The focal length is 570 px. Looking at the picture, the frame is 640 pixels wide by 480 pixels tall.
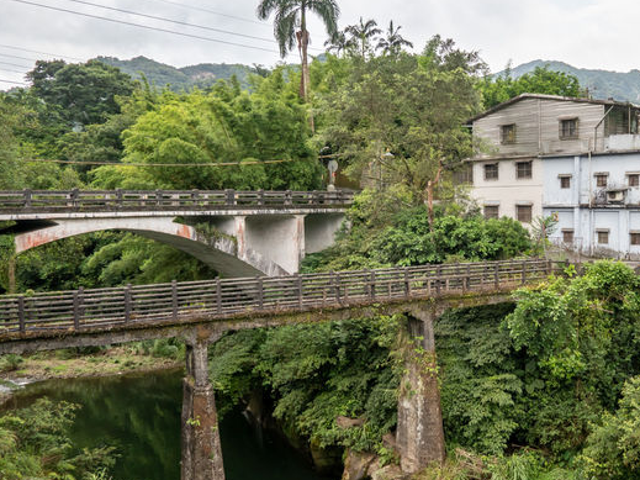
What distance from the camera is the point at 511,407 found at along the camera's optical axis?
1936 centimetres

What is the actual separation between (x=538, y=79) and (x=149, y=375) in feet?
138

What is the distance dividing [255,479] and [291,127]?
1944cm

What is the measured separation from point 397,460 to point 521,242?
1244cm

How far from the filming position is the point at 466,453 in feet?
61.6

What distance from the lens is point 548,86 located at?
50956 millimetres

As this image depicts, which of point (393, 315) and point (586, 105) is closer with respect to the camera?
point (393, 315)

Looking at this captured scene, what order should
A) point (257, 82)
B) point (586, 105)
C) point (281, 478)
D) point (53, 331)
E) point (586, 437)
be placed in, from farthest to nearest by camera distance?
1. point (257, 82)
2. point (586, 105)
3. point (281, 478)
4. point (586, 437)
5. point (53, 331)

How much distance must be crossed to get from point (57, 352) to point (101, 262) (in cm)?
678

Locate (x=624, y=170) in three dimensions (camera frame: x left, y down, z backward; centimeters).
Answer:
(-1446, -327, -2687)

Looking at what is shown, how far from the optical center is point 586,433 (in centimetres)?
1858

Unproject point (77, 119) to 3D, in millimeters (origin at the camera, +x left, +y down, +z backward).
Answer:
(26958, -13387, -64345)

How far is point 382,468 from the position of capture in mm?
19391

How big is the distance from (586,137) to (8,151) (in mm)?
28522

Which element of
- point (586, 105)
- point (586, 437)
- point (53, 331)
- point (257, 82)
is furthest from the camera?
point (257, 82)

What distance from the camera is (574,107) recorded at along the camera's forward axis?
1116 inches

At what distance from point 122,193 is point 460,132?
1537cm

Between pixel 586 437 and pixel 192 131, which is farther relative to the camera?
pixel 192 131

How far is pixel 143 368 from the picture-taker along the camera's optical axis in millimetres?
35471

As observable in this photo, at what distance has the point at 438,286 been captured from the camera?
65.2ft

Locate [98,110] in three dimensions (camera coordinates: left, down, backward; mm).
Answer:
(23876, -13906, -62360)

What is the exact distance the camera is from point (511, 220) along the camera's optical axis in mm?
27584

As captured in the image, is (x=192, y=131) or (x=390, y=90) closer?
(x=390, y=90)
